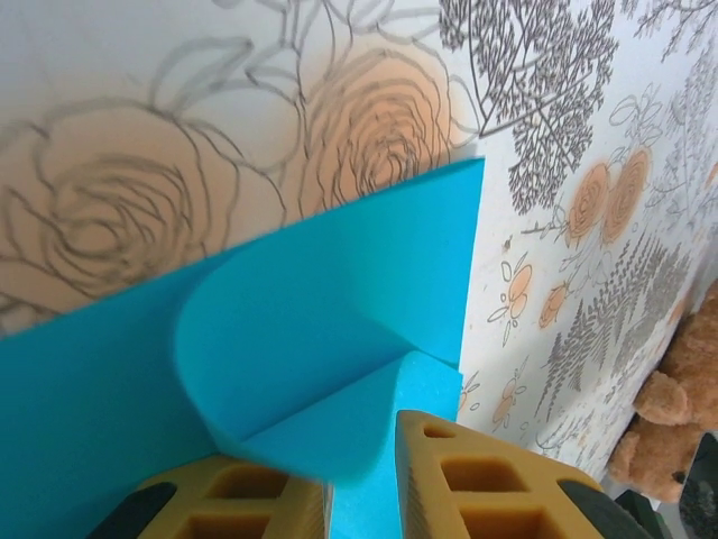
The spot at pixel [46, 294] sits 0.048 m from the camera.
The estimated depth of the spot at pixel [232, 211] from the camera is 0.060 m.
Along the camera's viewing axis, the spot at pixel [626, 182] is 0.172 m out.
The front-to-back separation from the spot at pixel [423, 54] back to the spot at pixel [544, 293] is 0.082 m.
